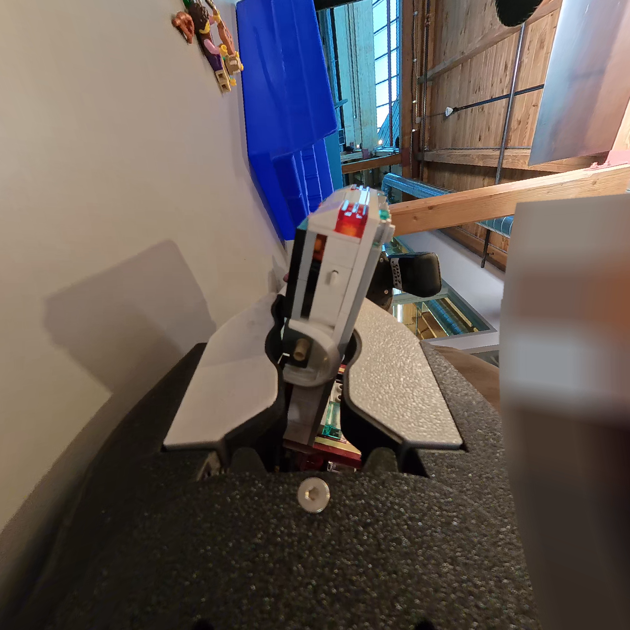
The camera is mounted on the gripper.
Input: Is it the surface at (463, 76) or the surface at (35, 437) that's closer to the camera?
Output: The surface at (35, 437)
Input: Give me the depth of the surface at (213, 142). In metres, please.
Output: 0.20 m
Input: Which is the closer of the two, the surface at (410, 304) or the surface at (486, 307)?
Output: The surface at (486, 307)
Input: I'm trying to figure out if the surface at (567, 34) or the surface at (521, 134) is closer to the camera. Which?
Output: The surface at (567, 34)
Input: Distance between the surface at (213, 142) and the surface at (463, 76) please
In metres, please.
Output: 5.66 m
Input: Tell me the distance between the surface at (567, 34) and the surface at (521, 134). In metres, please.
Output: 2.09 m
